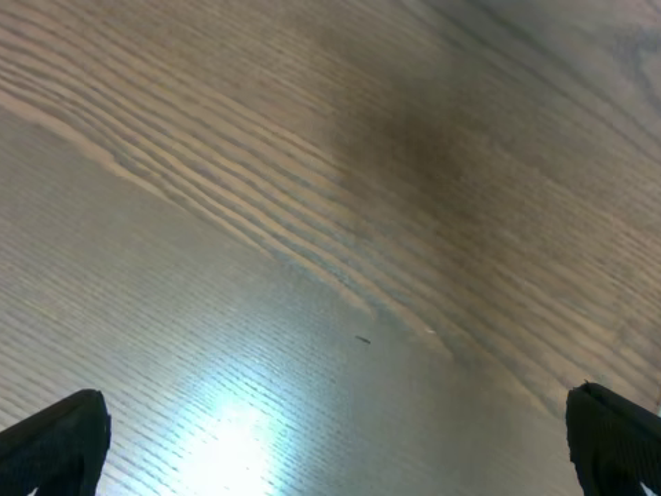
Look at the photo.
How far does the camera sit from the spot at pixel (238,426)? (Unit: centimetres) 29.6
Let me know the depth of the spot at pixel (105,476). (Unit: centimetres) 29.4
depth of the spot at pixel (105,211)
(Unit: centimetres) 30.3
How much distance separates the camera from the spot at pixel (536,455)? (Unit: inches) 11.6
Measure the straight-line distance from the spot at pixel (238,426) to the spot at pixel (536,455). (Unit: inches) 7.9
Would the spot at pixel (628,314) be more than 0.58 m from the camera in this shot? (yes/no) no
